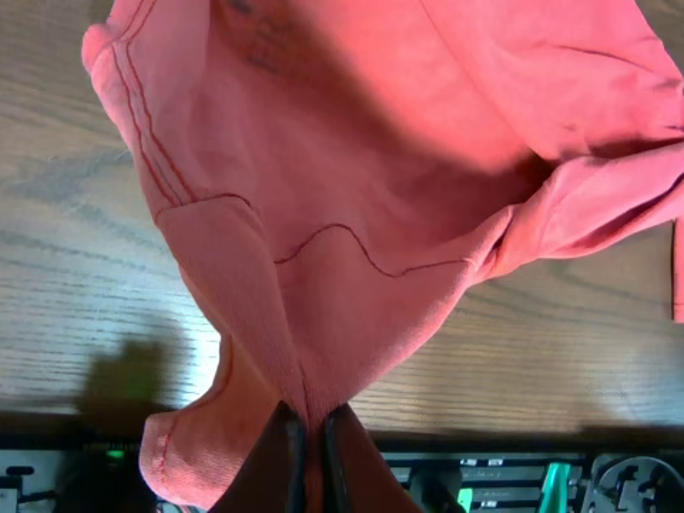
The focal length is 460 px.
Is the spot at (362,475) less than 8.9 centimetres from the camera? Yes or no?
Yes.

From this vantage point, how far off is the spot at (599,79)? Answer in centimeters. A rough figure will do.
About 37 centimetres.

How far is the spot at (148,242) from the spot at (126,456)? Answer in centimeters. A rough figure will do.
About 14 centimetres.

